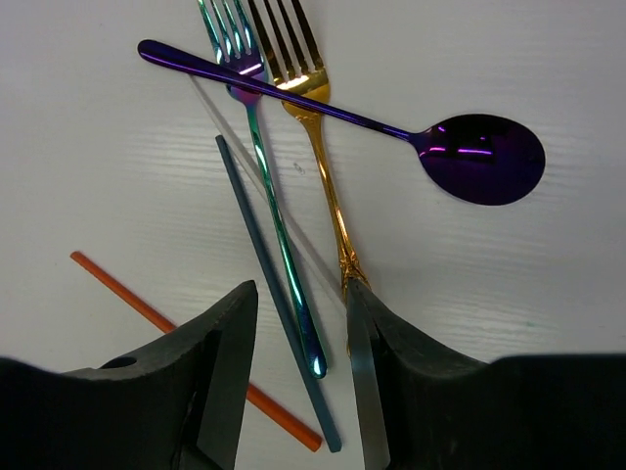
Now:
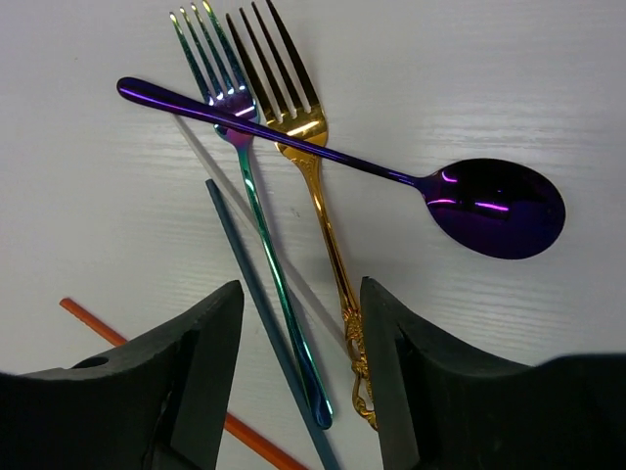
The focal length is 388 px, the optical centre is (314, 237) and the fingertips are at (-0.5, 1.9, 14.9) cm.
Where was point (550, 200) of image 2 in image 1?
[531, 147]
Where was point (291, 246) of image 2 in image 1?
[293, 197]
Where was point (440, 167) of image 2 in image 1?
[433, 124]
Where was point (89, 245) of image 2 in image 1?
[102, 200]
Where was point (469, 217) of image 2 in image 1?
[458, 165]
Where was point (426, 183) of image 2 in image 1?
[420, 138]
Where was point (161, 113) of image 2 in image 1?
[178, 74]
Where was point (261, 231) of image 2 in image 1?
[266, 184]
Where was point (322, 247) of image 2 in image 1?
[322, 199]
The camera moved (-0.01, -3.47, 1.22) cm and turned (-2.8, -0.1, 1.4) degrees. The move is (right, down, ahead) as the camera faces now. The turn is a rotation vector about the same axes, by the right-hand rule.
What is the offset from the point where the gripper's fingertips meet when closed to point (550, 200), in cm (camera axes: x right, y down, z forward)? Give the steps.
Same point in image 1: (531, 147)
Lens distortion: small
With the camera's turn undone = (531, 147) rotated by (2.8, 0.1, -1.4) degrees = (532, 121)
Parallax in y = 121 − 200 = -79 px
Pixels from centre = 121 − 237 = -116 px
Depth = (focal length × move down − pixels from centre × move ahead) ÷ parallax = (388 × (-3.47) − (-116) × 1.22) ÷ (-79) = (-1346.36 − (-141.52)) ÷ (-79) = -1204.84 ÷ (-79) = 15.3 cm
Right of the camera = (x − centre x) × depth ÷ focal length = (550 − 314) × 15.3 ÷ 388 = 9.3 cm
Down from the camera = (y − centre y) × depth ÷ focal length = (200 − 237) × 15.3 ÷ 388 = -1.5 cm
From the fingertips = (right, down, depth) − fingertips = (9.3, -1.5, 15.3) − (-0.5, 1.9, 14.9) = (9.8, -3.4, 0.4) cm
Between the fingers? no
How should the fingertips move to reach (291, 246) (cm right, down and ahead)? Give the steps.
Same point in image 1: (293, 197)
Lens distortion: small
With the camera's turn undone = (293, 197) rotated by (2.8, 0.1, -1.4) degrees = (292, 178)
Parallax in y = 178 − 246 = -68 px
Pixels from centre = 178 − 237 = -59 px
Depth = (focal length × move down − pixels from centre × move ahead) ÷ parallax = (388 × (-3.47) − (-59) × 1.22) ÷ (-68) = (-1346.36 − (-71.98)) ÷ (-68) = -1274.38 ÷ (-68) = 18.7 cm
Right of the camera = (x − centre x) × depth ÷ focal length = (291 − 314) × 18.7 ÷ 388 = -1.1 cm
Down from the camera = (y − centre y) × depth ÷ focal length = (246 − 237) × 18.7 ÷ 388 = 0.4 cm
From the fingertips = (right, down, depth) − fingertips = (-1.1, 0.4, 18.7) − (-0.5, 1.9, 14.9) = (-0.6, -1.5, 3.8) cm
Between the fingers? no
